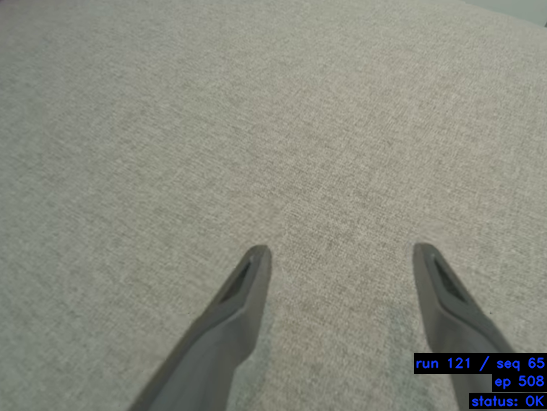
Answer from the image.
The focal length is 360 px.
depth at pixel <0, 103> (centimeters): 21.0
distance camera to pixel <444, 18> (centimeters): 26.1
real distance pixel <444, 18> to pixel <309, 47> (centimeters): 12.1
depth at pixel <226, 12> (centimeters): 25.9
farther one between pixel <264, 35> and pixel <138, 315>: pixel <264, 35>
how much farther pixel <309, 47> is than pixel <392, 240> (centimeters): 9.1
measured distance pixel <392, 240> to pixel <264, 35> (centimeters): 16.7
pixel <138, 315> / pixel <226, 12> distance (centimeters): 21.4
